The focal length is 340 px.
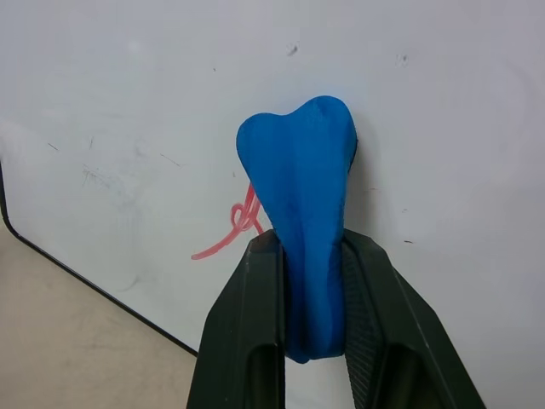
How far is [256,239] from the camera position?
0.091 meters

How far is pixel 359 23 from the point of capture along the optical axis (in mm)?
96

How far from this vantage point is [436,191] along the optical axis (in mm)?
101

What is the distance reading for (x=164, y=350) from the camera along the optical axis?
19.6cm

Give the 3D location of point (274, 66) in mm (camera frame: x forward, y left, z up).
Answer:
(110, -2, 45)

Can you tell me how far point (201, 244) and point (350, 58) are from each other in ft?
0.320

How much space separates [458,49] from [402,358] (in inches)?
3.12

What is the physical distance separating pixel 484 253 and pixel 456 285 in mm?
14

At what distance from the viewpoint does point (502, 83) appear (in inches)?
3.43

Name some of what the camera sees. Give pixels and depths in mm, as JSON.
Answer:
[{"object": "rounded blue eraser", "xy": [298, 195], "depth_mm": 89}]

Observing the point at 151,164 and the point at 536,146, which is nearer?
the point at 536,146

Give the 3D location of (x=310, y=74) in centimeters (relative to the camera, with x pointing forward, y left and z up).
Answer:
(10.6, -1.3, 4.1)

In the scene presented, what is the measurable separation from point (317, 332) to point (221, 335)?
28 millimetres

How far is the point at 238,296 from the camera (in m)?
0.069

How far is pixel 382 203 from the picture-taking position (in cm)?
10.9

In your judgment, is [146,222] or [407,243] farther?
[146,222]

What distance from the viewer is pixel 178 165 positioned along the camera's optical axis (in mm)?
140
